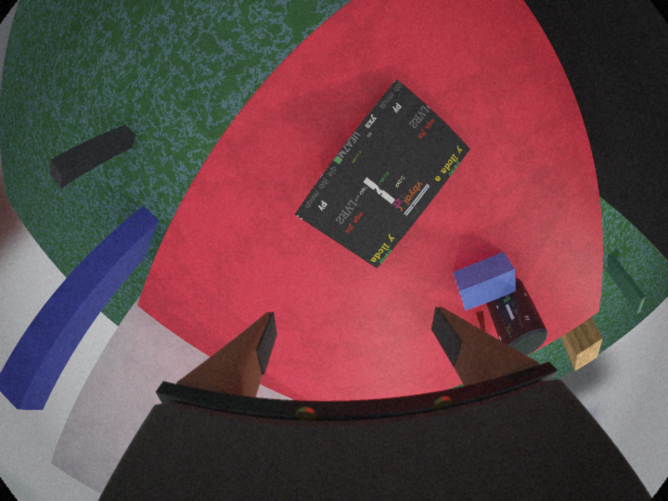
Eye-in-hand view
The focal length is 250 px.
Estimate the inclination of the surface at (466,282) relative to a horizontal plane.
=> 89 deg
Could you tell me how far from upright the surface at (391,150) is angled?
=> 72 deg
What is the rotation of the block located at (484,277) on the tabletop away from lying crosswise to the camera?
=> 31 deg
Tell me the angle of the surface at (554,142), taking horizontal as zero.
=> 0 deg
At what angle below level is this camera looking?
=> 53 deg
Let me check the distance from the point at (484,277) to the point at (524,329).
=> 0.09 m
